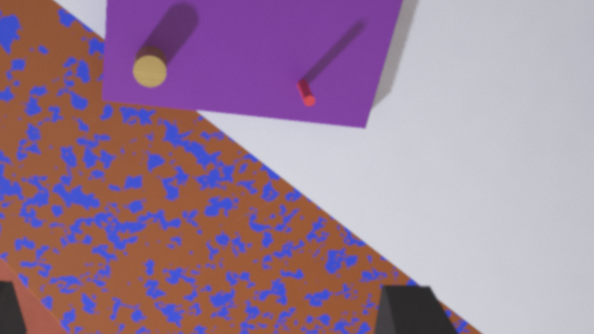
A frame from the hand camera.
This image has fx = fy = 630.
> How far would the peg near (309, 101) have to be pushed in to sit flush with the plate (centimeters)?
1.7
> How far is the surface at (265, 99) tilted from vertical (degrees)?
90
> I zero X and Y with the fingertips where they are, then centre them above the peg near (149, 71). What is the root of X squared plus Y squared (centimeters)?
2.2
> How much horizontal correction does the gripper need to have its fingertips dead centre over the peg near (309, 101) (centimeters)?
5.7
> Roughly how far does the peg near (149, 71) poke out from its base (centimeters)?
1.1
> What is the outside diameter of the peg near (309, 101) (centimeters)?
0.5
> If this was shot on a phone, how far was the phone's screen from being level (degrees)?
32
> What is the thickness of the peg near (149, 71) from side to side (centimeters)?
1.3
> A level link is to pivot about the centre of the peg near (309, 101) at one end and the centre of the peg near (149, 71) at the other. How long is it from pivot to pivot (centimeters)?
6.4
